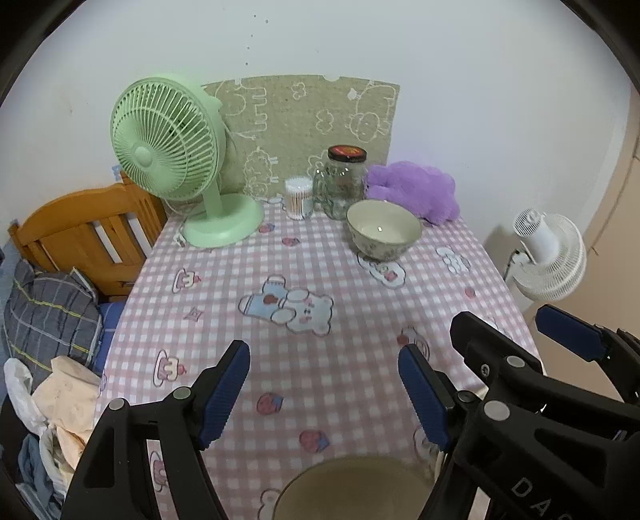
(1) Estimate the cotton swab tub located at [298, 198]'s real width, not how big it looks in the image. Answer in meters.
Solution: Approximately 0.056 m.
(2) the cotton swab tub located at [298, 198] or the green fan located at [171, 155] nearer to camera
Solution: the green fan
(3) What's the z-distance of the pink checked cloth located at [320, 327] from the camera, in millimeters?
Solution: The camera is 325 mm from the pink checked cloth located at [320, 327].
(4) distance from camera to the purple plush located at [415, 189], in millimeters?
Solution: Close to 458 mm.
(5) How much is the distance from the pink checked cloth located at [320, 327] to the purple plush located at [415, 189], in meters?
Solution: Roughly 0.343 m.
